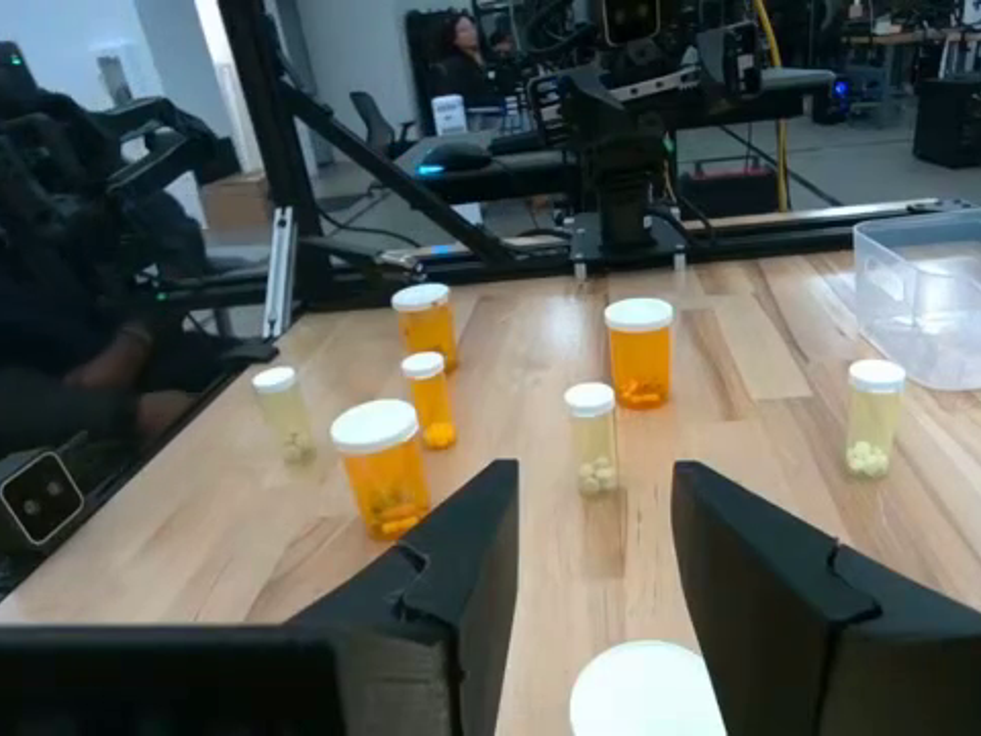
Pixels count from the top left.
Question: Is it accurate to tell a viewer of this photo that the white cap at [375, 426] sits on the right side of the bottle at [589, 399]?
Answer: no

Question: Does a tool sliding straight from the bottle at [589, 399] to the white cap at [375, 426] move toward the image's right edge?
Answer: no

